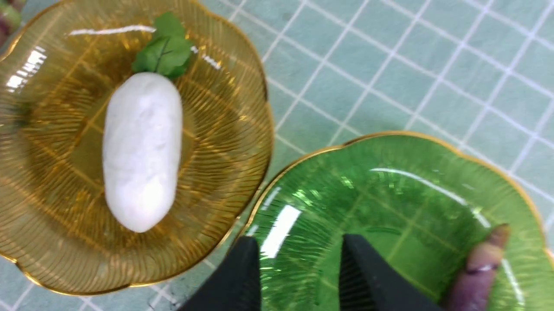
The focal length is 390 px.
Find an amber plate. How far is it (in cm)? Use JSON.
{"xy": [79, 255], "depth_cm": 30.7}
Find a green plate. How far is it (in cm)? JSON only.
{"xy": [391, 188], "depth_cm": 31.4}
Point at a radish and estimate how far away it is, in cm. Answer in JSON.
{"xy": [143, 130], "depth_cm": 28.7}
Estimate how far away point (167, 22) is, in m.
0.32
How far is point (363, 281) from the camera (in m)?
0.09
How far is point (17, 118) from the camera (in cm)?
33.2
